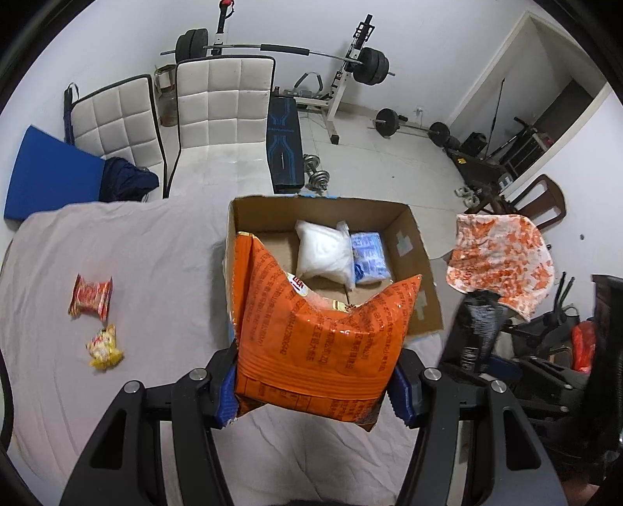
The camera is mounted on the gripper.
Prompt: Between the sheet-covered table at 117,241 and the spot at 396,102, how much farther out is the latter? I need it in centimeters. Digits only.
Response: 165.7

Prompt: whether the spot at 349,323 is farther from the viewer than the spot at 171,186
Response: nope

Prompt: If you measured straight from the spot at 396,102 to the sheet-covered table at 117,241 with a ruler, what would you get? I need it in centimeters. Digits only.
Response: 260.5

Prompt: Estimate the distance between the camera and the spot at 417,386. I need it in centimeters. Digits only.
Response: 6.7

